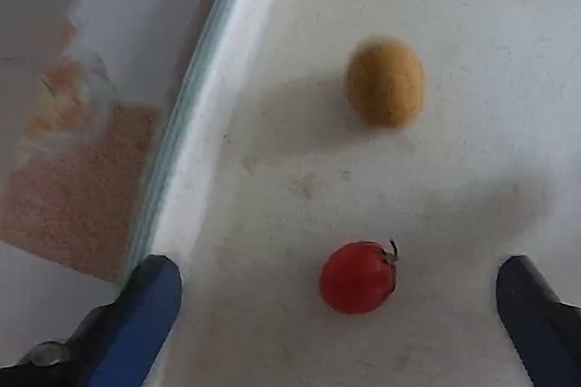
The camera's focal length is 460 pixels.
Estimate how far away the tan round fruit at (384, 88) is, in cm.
13.1
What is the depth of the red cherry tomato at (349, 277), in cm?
12.1
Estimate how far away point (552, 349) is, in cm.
7.6
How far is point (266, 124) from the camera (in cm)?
14.7
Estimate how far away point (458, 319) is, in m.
0.124
